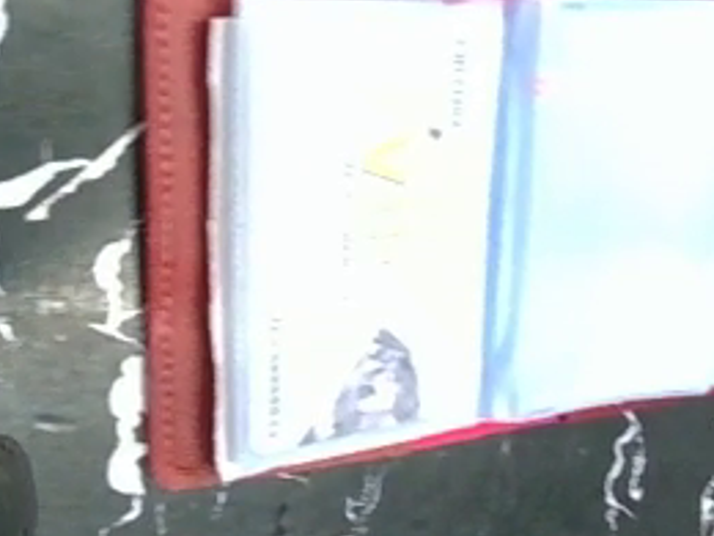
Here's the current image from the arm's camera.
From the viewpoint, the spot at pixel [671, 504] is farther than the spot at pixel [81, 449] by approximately 81 mm.
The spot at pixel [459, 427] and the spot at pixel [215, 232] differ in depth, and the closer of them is the spot at pixel [215, 232].
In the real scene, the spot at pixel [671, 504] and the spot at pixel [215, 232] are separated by 159 mm, point to point.
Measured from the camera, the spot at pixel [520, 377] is 268 mm away.
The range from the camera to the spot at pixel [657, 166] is 270 mm.
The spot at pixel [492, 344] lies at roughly 262 mm from the camera.
